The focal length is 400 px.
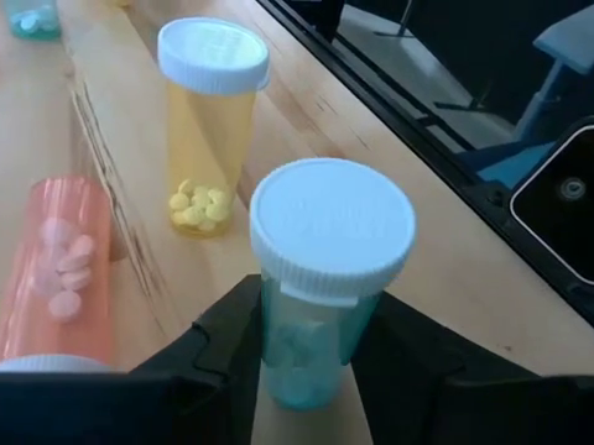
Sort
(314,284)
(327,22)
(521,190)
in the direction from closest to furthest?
(314,284), (521,190), (327,22)

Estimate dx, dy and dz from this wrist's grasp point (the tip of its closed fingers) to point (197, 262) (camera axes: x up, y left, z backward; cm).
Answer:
(0.7, 3.6, -1.7)

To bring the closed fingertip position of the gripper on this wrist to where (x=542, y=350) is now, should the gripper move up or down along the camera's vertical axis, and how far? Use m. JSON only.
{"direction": "down", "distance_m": 0.023}

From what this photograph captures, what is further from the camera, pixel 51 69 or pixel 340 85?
pixel 340 85

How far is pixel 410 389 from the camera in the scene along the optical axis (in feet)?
0.224

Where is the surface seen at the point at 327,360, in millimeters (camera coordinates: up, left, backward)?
(-29, -6, -85)

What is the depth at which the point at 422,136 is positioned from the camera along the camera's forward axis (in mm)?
207

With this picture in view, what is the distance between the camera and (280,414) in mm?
103

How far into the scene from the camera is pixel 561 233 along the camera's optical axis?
148mm

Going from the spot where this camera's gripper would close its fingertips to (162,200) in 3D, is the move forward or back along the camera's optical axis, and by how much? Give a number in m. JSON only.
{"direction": "forward", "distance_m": 0.030}

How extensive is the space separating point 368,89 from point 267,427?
0.187 m

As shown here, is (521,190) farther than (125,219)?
Yes

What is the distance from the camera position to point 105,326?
10.2 centimetres

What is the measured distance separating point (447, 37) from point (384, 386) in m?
2.774

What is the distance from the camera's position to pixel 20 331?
0.091 m

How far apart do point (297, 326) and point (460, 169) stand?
15.0cm

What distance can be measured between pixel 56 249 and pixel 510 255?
16.3cm

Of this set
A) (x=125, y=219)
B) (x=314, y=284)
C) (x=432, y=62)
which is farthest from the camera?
(x=432, y=62)

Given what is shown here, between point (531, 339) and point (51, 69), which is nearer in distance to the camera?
point (531, 339)

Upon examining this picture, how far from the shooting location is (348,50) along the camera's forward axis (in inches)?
91.46

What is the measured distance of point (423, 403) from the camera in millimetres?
64

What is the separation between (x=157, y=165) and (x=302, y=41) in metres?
0.148

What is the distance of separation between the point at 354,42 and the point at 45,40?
8.182 ft

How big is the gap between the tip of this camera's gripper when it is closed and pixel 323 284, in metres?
0.051

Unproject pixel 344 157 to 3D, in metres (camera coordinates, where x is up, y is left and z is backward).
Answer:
(0.029, -0.021, -0.182)

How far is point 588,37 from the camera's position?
0.658 m

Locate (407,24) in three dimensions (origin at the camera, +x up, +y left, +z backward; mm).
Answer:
(1334, -739, -2734)
